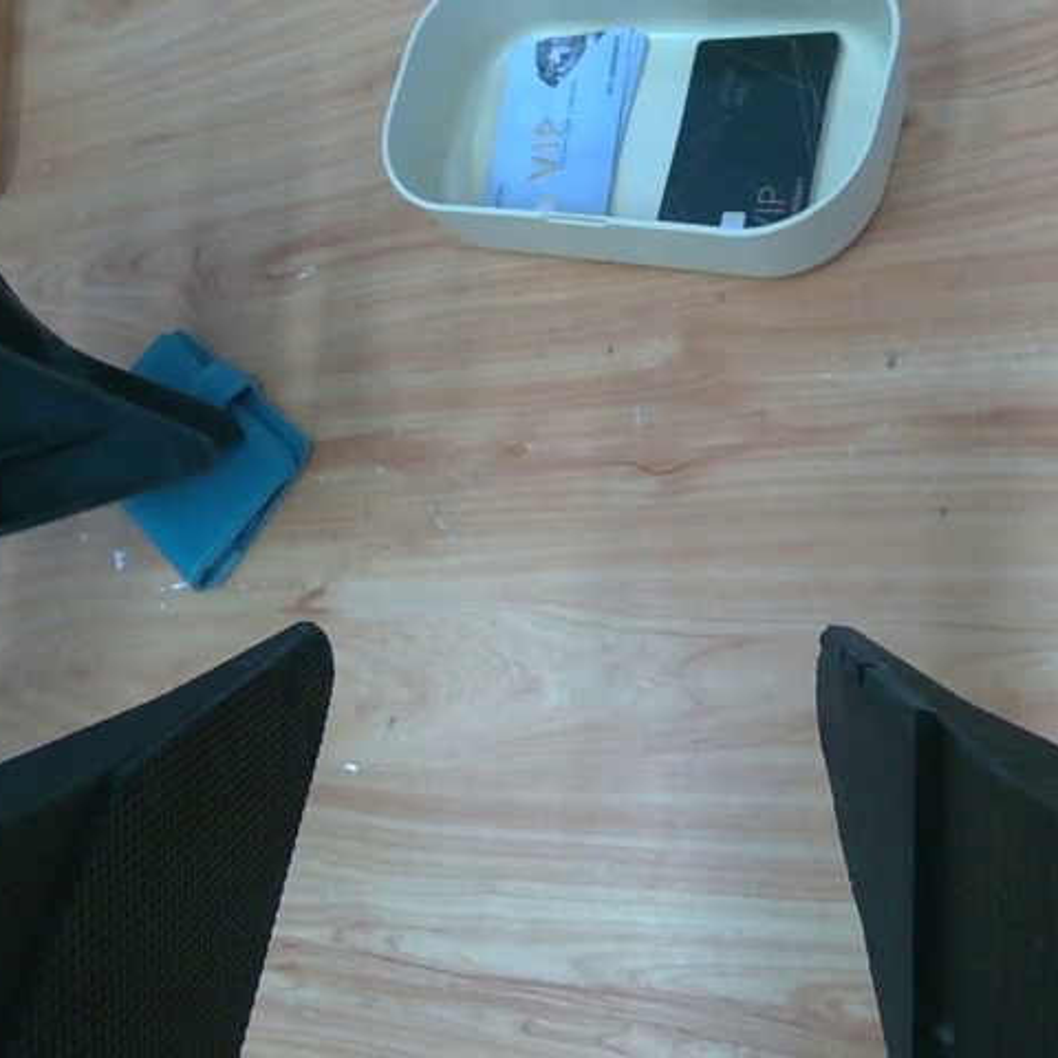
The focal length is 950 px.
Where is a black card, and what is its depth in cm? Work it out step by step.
Location: (739, 186)
Opposite edges: (684, 114), (819, 140)
Apparent span = √((819 - 684)² + (140 - 114)²) = 137 px
Actual span ≈ 5.2 cm
Depth = focal length × actual span / apparent span = 950 × 5.2 / 137 = 36.1 cm
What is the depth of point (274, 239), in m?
0.44
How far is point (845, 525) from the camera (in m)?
0.31
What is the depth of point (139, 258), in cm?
47.2
